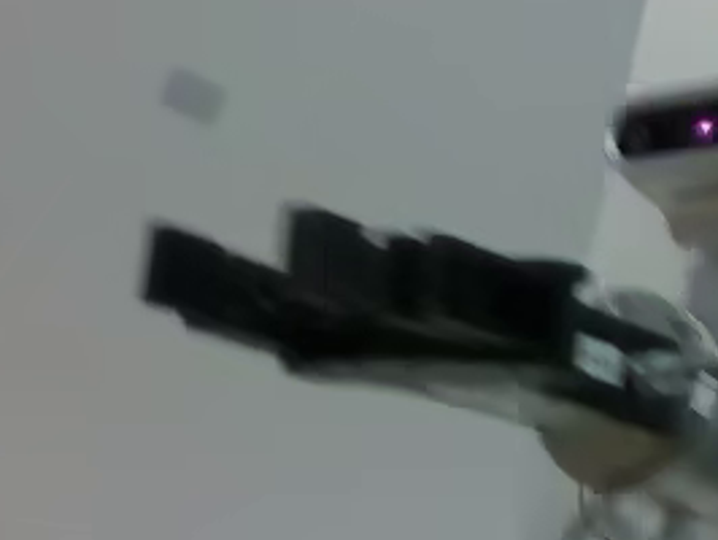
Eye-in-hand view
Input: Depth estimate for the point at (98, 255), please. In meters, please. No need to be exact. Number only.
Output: 0.82
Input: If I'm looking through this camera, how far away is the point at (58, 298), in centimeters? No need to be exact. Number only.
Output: 82
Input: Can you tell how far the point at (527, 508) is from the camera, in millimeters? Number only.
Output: 809
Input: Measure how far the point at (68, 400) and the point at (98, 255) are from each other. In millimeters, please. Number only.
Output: 76
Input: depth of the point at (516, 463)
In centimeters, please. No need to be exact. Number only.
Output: 81
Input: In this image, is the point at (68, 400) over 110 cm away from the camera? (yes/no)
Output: No
